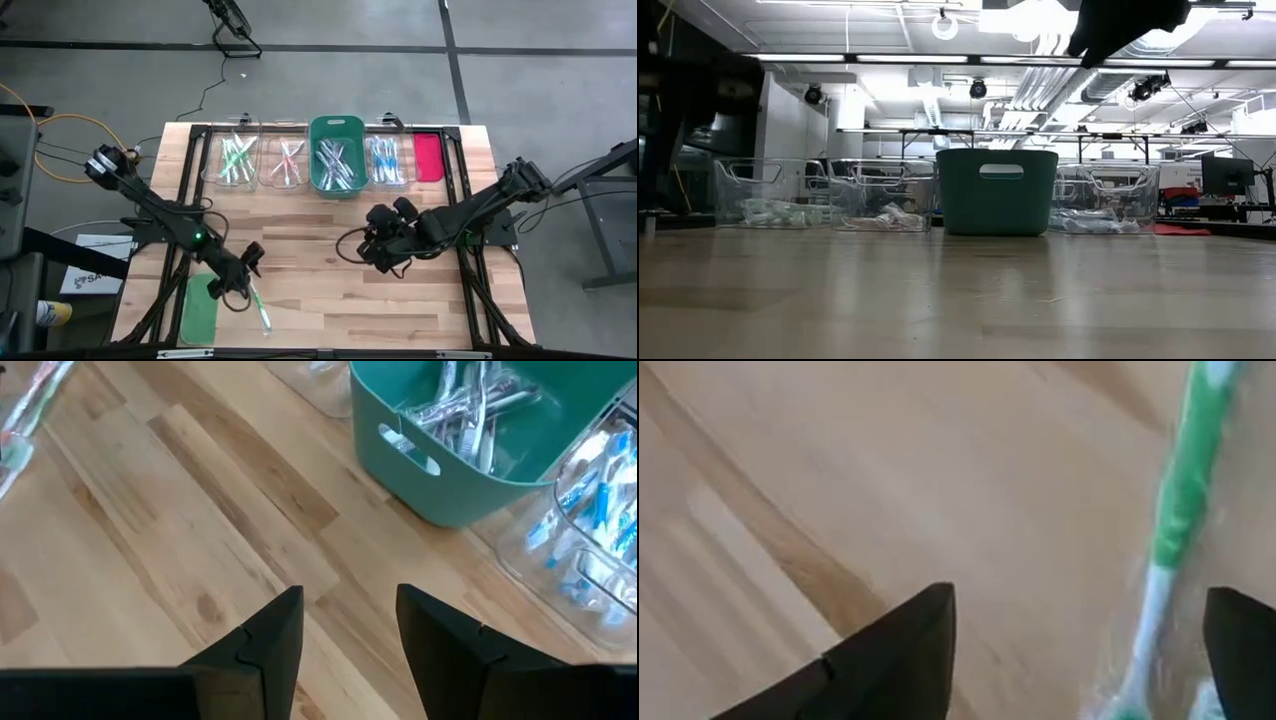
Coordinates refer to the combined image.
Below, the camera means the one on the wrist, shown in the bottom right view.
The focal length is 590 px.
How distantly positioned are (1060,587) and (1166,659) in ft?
0.112

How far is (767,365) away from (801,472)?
0.042m

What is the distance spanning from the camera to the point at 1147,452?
0.162 metres

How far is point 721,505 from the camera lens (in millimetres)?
198

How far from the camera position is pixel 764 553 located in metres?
0.190

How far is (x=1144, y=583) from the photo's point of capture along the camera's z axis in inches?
6.10

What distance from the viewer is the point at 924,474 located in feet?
0.592

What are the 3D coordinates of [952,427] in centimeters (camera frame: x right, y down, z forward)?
(-0.1, -3.5, 18.1)

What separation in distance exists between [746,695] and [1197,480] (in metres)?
0.144

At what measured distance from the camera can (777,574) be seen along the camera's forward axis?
0.188 meters

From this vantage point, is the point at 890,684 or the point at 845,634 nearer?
the point at 890,684

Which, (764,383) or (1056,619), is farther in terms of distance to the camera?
(764,383)

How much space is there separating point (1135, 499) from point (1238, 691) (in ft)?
0.263

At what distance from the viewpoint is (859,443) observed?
18.9cm

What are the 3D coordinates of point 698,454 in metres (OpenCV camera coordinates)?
(-0.084, -0.029, 0.205)

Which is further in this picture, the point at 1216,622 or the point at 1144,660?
the point at 1144,660

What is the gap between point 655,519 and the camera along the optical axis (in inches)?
8.04

